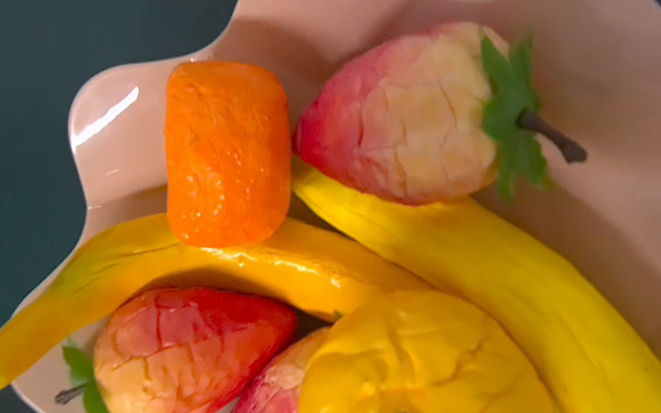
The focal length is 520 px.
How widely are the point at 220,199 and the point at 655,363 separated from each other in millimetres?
123

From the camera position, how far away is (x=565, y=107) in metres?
0.148

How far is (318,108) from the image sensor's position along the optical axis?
0.507 ft

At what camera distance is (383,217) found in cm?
16.4

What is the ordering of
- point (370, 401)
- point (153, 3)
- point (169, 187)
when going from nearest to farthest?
1. point (370, 401)
2. point (169, 187)
3. point (153, 3)

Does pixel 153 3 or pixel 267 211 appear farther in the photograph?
pixel 153 3

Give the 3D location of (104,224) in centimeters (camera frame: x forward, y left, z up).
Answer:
(21.1, 9.3, -0.7)

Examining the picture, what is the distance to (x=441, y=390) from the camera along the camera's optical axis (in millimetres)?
127

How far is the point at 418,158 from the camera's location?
0.136 meters

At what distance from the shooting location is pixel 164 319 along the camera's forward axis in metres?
0.180

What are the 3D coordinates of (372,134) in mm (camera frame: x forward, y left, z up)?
(140, -11, 18)

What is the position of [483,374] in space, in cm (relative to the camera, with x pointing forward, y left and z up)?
(13.0, -3.8, -3.9)

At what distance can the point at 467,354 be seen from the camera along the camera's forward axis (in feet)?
0.429

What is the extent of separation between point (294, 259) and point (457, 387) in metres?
0.077

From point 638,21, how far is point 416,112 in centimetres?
5.8

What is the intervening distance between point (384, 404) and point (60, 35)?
281mm

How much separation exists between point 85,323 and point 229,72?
98mm

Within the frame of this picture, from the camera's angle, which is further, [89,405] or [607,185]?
[89,405]

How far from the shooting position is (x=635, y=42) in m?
0.134

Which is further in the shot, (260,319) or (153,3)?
(153,3)

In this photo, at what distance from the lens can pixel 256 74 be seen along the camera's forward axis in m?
0.168

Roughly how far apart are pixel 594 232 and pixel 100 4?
0.892 ft

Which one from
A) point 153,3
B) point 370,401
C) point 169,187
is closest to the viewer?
point 370,401
